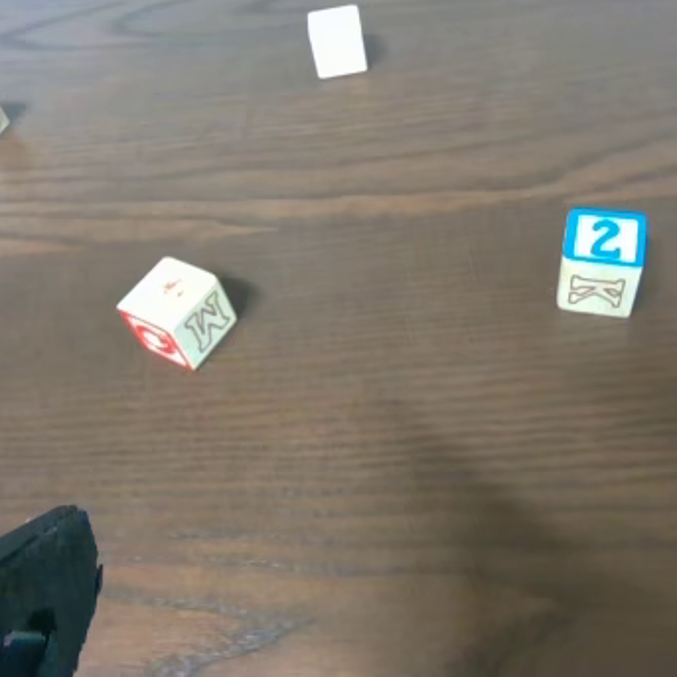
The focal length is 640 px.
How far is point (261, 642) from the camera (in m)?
0.20
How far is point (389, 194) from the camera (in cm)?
32.3
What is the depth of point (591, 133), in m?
0.34
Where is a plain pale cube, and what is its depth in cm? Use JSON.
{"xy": [336, 38], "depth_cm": 38.6}
